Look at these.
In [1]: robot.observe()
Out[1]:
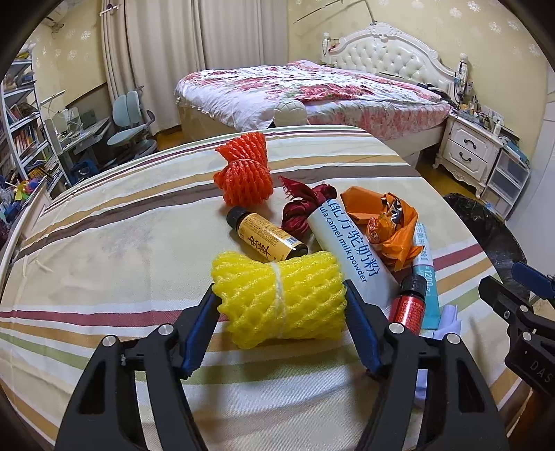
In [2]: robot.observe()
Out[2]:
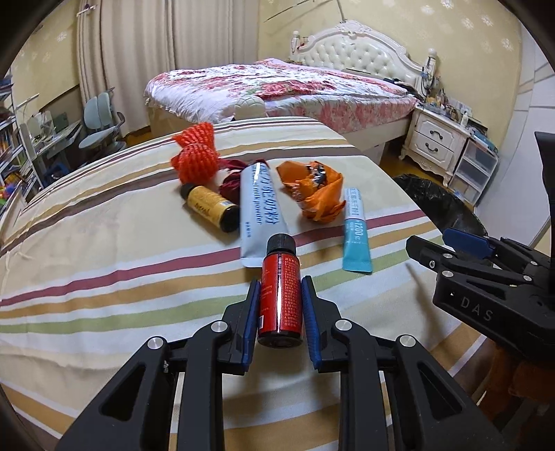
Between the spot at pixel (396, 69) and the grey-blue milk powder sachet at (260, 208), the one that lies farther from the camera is the spot at pixel (396, 69).
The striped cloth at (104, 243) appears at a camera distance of one hundred fifty-six millimetres.
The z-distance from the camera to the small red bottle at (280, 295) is one hundred three millimetres.
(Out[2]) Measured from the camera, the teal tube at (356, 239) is one hundred sixty millimetres away.
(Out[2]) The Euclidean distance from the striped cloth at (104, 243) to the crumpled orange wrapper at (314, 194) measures two hundred two millimetres.
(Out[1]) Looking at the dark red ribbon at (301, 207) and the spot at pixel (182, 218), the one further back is the spot at pixel (182, 218).
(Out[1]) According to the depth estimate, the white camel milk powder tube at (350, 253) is one hundred thirty millimetres from the camera.
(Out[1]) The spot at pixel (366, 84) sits eight hundred seventy-seven millimetres from the camera.
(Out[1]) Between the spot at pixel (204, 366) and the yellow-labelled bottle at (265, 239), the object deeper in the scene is the yellow-labelled bottle at (265, 239).
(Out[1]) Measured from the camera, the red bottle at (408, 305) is one hundred two millimetres away.
